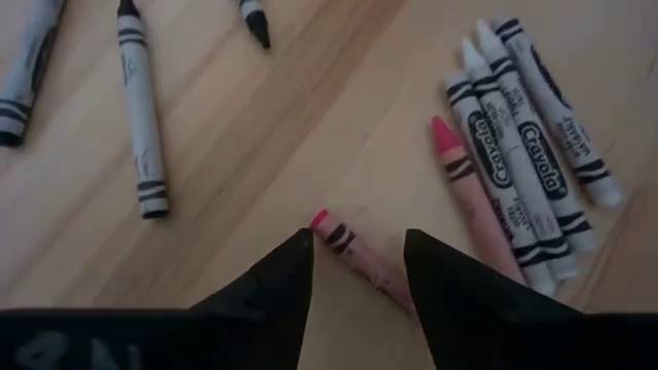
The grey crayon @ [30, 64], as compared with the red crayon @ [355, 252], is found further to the left in the image.
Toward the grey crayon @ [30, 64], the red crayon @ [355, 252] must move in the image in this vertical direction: up.
